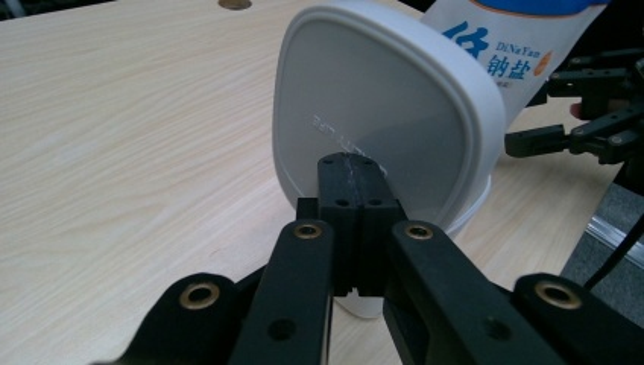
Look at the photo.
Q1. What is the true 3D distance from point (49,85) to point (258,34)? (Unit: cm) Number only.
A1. 23.8

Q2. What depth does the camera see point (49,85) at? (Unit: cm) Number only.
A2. 32.1

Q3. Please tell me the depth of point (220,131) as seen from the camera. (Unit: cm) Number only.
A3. 30.8

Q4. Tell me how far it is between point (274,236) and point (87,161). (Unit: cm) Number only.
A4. 16.8

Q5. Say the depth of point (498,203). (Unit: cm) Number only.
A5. 29.0

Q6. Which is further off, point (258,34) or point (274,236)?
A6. point (258,34)

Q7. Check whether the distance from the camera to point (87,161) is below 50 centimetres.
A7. Yes.

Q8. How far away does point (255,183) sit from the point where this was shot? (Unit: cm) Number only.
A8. 27.3

